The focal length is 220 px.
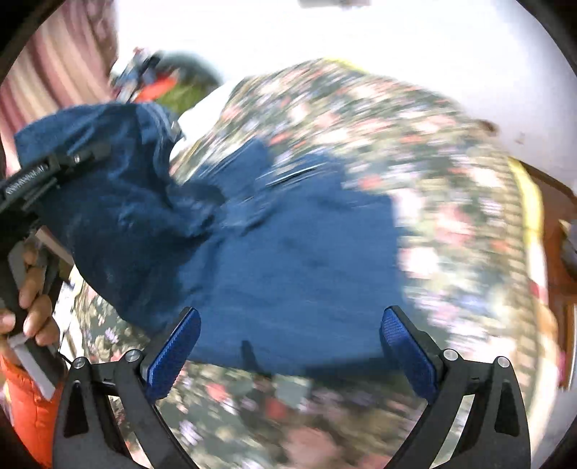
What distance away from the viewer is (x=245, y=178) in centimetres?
30.4

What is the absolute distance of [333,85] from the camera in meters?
0.45

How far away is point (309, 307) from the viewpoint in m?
0.20

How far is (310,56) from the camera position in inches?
38.09

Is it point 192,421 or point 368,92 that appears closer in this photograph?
point 192,421

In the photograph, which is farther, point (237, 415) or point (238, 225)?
point (238, 225)

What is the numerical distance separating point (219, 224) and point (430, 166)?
0.30 meters

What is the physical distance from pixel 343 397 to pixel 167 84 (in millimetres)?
1727

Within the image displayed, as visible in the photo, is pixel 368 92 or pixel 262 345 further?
pixel 368 92

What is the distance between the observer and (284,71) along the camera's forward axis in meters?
0.53

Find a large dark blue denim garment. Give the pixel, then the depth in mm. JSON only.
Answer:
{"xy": [281, 260], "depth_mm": 232}

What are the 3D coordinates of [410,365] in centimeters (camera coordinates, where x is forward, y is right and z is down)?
(7.5, 5.2, 5.3)

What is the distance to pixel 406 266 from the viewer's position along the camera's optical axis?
0.655ft

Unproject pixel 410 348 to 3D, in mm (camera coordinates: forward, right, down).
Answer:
(77, 51, 45)

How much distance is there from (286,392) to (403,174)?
0.27 m

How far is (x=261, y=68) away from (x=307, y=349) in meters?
1.57

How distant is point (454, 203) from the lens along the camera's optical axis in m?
0.22

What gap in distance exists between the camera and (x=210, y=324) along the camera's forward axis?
213 millimetres

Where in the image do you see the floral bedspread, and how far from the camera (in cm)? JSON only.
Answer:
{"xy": [451, 202], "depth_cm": 21.7}
